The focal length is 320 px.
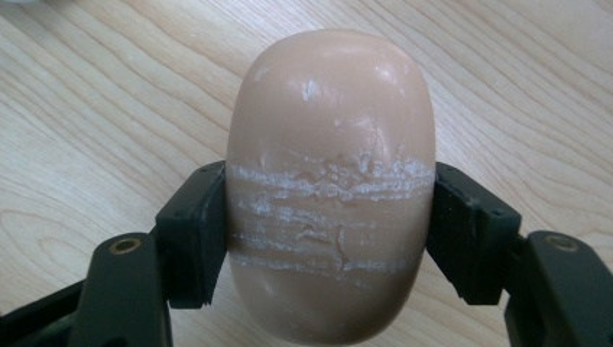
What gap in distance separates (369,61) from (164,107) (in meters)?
0.099

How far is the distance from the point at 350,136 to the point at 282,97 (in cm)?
1.9

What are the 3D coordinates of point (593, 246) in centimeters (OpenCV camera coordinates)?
(13.5, 3.5, 14.7)

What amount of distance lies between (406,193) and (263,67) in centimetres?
4.7

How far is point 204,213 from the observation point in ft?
0.228

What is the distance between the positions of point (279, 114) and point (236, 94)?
0.227ft

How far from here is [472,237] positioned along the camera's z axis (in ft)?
0.238

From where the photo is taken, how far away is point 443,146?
0.460 ft

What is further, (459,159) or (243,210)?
(459,159)

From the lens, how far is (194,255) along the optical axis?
2.67 inches

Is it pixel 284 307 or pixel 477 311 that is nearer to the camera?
pixel 284 307

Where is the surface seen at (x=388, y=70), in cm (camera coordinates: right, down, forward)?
(2.0, -2.5, 7.5)

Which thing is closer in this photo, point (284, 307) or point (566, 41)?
point (284, 307)

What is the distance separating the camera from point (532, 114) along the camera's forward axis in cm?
13.7

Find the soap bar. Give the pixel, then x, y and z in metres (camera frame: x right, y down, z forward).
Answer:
(330, 180), at (0.006, 0.002, 0.074)

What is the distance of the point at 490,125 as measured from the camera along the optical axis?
0.453 feet

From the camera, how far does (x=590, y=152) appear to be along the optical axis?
0.140 m

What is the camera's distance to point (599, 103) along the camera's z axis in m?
0.136
